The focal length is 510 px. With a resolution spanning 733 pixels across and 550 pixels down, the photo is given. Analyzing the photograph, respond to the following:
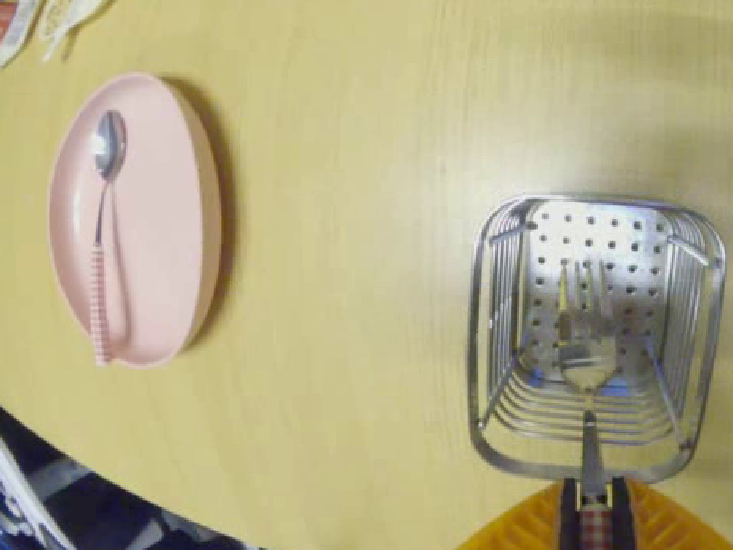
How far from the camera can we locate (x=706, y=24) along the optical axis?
0.601ft

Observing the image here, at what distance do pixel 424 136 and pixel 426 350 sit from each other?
0.434 feet

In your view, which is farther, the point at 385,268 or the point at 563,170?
the point at 385,268

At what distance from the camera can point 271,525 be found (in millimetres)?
388

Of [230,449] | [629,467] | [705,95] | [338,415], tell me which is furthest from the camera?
[230,449]

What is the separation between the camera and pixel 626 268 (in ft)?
0.71

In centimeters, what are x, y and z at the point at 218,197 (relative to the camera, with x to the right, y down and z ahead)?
(-9.8, -5.1, 30.7)

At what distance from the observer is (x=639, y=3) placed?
0.651 feet

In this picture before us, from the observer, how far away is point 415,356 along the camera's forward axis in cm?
28.5

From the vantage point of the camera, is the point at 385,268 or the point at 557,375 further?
the point at 385,268

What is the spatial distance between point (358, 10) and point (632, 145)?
19.1cm

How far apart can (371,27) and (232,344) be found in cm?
24.6

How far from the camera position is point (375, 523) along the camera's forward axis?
0.33 meters

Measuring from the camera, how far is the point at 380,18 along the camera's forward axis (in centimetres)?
26.7

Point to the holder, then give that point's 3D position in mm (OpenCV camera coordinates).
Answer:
(637, 245), at (126, -17, 214)

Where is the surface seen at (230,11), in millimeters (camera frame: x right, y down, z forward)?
(-129, -207, 320)

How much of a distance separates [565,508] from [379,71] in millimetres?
258

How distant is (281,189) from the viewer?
31.0cm
